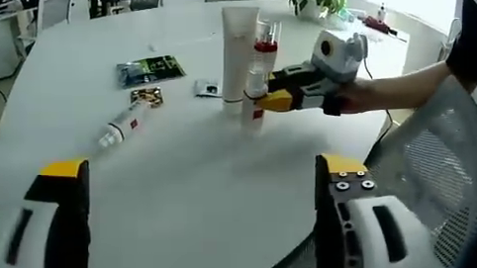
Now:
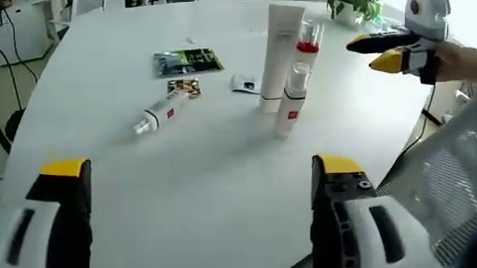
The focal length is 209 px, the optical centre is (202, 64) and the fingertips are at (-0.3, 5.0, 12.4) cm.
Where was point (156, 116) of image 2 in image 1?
[120, 128]
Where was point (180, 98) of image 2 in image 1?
[142, 108]
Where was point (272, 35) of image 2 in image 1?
[227, 38]
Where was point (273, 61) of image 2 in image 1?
[231, 64]
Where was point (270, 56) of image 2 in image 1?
[227, 59]
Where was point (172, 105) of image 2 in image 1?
[135, 115]
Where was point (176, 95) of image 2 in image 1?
[138, 105]
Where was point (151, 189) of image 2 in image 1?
[123, 201]
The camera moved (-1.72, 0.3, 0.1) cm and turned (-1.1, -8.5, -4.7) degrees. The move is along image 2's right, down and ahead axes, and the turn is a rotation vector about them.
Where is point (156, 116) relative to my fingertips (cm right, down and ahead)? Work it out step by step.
In image 1: (120, 128)
Lens distortion: small
Without the rotation = (120, 128) rotated by (1.1, 8.5, 4.7) degrees = (150, 115)
Parallax in x = 150 - 156 = -6 px, too small to triangulate
Estimated depth: about 30.4 cm
Right of the camera: about -7.0 cm
Down from the camera: about 7.9 cm
From the fingertips = (right, down, depth) - fingertips = (-7.0, 7.9, 30.4) - (-0.3, 5.0, 12.4) = (-6.7, 2.9, 18.0) cm
Between the fingers? no
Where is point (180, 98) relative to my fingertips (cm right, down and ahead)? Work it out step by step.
In image 1: (142, 108)
Lens distortion: small
Without the rotation = (142, 108) rotated by (1.1, 8.5, 4.7) degrees = (171, 99)
Parallax in x = 171 - 180 = -9 px, too small to triangulate
Estimated depth: about 34.9 cm
Right of the camera = (x - centre x) * depth / focal length = (180 - 202) * 34.9 / 209 = -3.7 cm
Down from the camera = (y - centre y) * depth / focal length = (98 - 64) * 34.9 / 209 = 5.7 cm
From the fingertips = (right, down, depth) - fingertips = (-3.7, 5.7, 34.9) - (-0.3, 5.0, 12.4) = (-3.4, 0.7, 22.5) cm
Between the fingers? no
